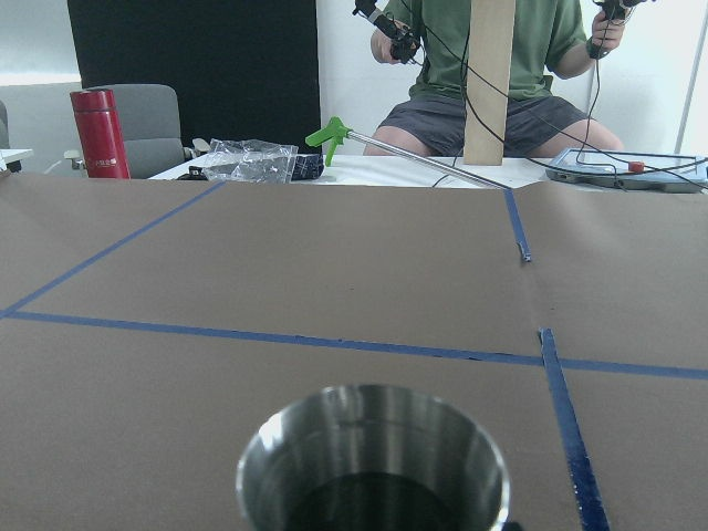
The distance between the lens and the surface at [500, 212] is 23.3 inches.
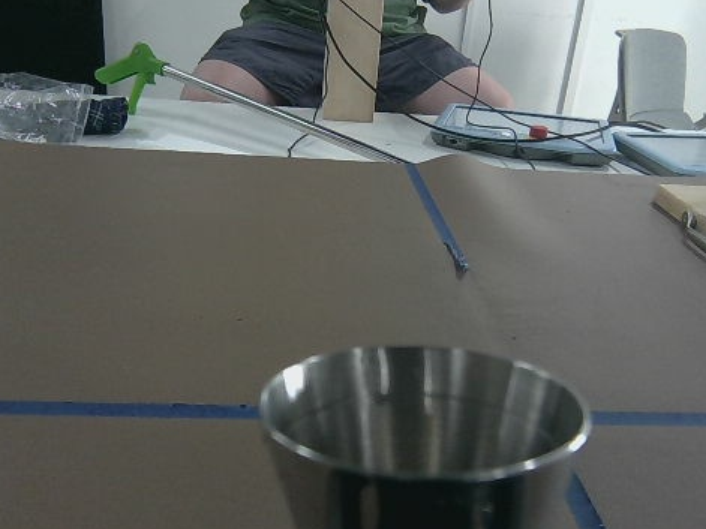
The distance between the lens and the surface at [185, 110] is 49.0 inches.
